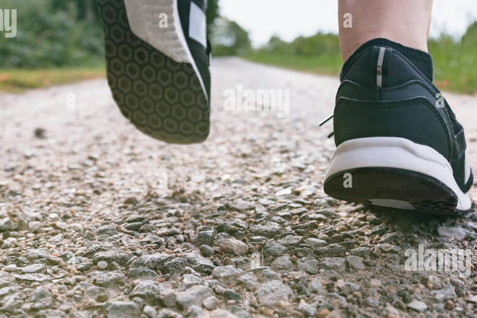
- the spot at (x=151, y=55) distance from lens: 21.4 inches
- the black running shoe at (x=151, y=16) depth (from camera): 21.0 inches
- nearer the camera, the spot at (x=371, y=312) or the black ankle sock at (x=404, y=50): the spot at (x=371, y=312)
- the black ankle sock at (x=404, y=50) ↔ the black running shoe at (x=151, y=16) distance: 8.8 inches
